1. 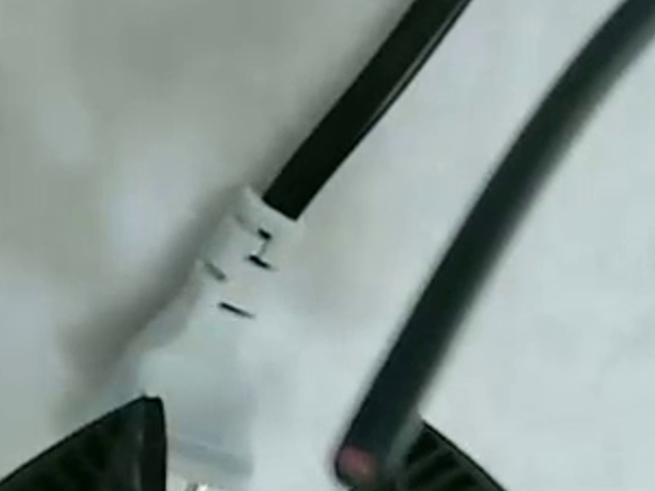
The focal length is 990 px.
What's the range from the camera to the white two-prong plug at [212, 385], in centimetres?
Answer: About 13.6 centimetres
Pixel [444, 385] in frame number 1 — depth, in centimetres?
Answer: About 14.2 centimetres
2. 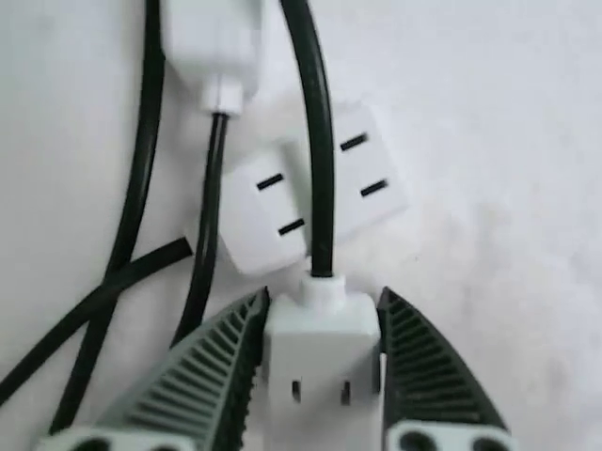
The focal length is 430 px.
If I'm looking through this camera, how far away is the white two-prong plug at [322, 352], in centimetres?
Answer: About 10.3 centimetres
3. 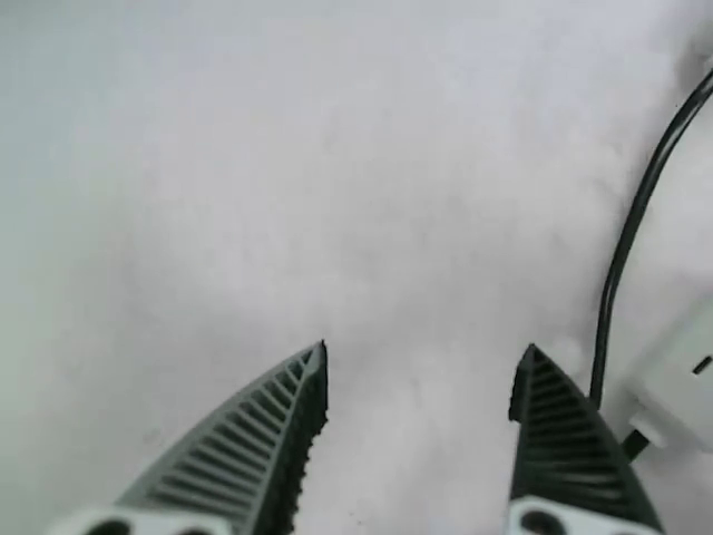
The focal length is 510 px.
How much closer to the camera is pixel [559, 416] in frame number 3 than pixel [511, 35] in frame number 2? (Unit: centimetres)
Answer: 3.9 centimetres
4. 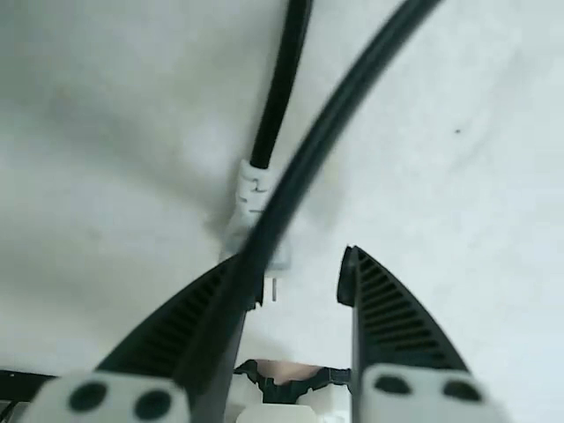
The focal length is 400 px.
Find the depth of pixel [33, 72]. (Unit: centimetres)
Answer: About 9.8 centimetres
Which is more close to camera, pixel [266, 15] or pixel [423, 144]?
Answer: Pixel [266, 15]
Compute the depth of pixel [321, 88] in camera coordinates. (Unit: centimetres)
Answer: About 9.7 centimetres
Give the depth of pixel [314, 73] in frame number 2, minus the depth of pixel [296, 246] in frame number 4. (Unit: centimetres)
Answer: -4.1 centimetres
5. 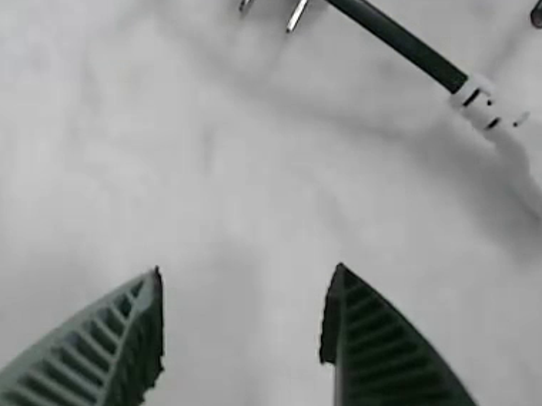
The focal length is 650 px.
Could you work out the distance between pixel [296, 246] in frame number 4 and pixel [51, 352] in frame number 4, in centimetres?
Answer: About 15.8 centimetres
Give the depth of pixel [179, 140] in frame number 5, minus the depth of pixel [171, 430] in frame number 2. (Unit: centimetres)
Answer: 6.5 centimetres
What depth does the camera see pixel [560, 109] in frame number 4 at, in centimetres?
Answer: About 9.7 centimetres
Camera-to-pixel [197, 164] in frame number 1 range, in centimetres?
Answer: About 12.5 centimetres
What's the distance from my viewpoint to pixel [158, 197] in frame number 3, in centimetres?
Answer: About 18.9 centimetres
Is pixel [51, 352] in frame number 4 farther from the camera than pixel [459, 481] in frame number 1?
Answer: Yes
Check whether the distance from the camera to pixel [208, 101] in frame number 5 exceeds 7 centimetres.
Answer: Yes
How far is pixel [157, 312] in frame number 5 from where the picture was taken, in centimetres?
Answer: About 11.7 centimetres
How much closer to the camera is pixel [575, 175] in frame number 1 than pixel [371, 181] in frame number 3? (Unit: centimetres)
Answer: 4.5 centimetres
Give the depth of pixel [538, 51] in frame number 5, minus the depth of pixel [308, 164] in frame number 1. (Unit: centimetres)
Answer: 2.1 centimetres
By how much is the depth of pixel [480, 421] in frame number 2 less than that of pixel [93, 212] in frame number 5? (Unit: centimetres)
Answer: 6.0 centimetres
